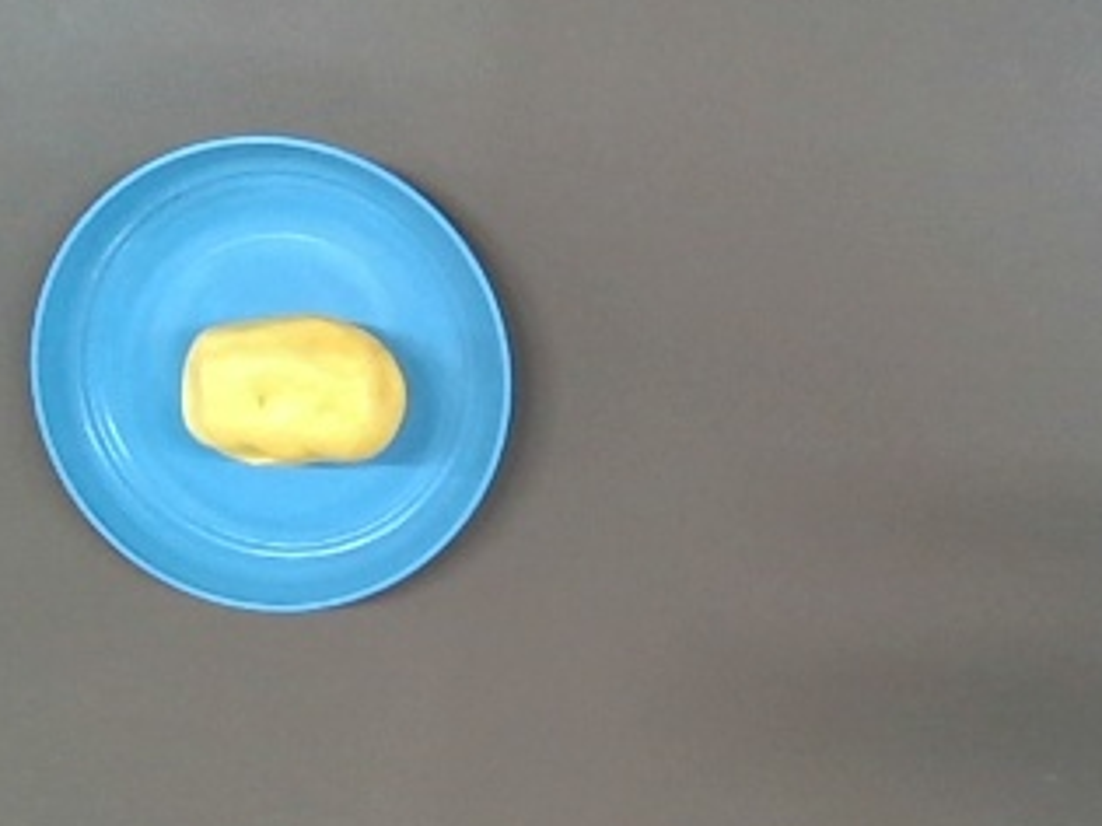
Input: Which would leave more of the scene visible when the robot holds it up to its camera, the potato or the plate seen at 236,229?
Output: the potato
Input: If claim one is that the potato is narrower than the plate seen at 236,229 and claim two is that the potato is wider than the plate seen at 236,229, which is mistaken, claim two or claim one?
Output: claim two
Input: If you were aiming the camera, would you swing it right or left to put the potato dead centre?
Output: left
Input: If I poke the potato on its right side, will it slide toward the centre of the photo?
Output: no
